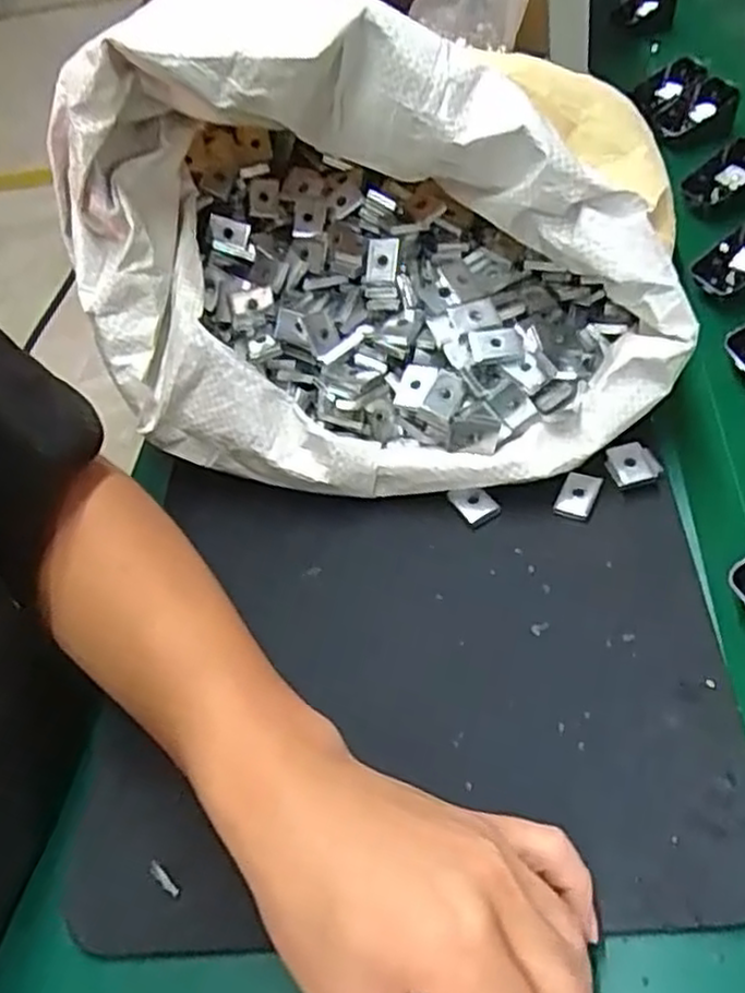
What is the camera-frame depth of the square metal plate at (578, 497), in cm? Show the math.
Opposite edges: (587, 474), (569, 519)
Actual span across the line of sight ≈ 2.7 cm
Apparent span = √((587 − 569)² + (519 − 474)²) = 48 px
Focal length ≈ 780 px
Distance from the camera = focal length × actual span ÷ apparent span = 780 × 2.7 ÷ 48 = 43.9 cm
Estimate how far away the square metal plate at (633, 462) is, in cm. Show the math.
Opposite edges: (608, 473), (656, 458)
Actual span across the line of sight ≈ 2.8 cm
Apparent span = √((656 − 608)² + (473 − 458)²) = 50 px
Distance from the camera = focal length × actual span ÷ apparent span = 780 × 2.8 ÷ 50 = 43.7 cm
